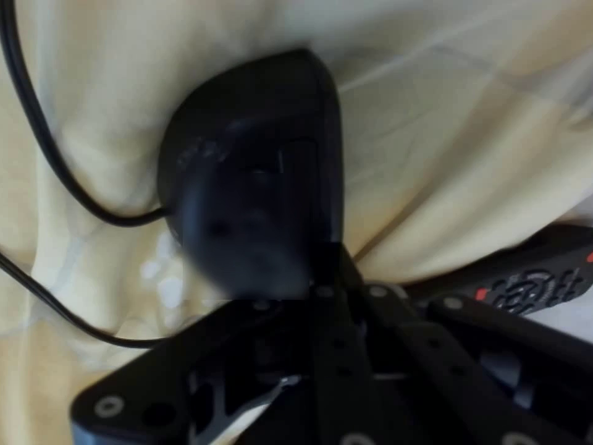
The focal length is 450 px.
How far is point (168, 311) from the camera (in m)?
0.22
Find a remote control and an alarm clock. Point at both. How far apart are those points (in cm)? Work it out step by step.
Remote control: pixel (532, 279), depth ≈ 22.4 cm
Alarm clock: pixel (247, 154), depth ≈ 14.3 cm
Gap across the image ≈ 15.1 cm
Depth gap = 22.4 − 14.3 = 8.1 cm
Straight-line distance = √(gap across the image² + depth gap²) = √(15.1² + 8.1²) = 17.1 cm
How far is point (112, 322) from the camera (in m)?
0.21
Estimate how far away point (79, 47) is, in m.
0.14
